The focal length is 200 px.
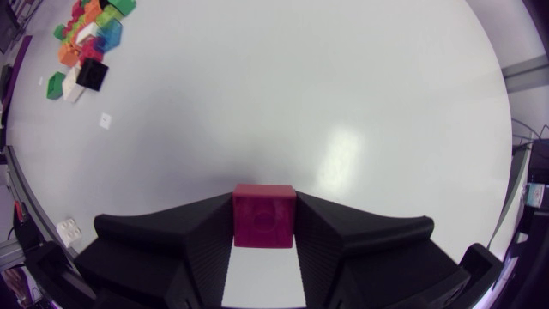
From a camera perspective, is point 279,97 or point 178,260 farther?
point 279,97

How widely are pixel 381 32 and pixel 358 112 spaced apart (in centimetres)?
10.7

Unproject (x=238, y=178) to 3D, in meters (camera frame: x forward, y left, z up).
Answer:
(0.159, 0.023, -0.028)

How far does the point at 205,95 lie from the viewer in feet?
0.526

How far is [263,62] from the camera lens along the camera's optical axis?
0.531 feet

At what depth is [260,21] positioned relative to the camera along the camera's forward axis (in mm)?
163

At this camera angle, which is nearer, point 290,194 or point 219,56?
point 290,194

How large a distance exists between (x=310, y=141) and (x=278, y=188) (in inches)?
2.95

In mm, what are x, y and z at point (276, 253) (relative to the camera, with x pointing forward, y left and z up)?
(159, -9, -100)

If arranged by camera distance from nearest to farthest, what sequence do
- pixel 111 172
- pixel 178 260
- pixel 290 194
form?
pixel 178 260 → pixel 290 194 → pixel 111 172

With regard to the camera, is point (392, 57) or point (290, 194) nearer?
point (290, 194)

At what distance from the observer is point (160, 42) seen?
0.161 m

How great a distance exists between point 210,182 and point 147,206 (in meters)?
0.073

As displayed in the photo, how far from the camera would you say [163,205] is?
15.8 centimetres

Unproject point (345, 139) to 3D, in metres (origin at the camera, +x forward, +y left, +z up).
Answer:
(0.161, -0.069, 0.005)

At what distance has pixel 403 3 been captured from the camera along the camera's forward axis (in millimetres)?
167

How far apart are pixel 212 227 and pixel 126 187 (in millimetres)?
158

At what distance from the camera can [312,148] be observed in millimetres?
161

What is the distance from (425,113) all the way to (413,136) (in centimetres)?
3.7

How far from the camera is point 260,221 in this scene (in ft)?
0.298

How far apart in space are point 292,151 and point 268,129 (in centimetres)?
2.7

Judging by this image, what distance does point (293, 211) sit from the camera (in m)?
0.090

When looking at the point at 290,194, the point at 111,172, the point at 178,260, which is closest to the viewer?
the point at 178,260
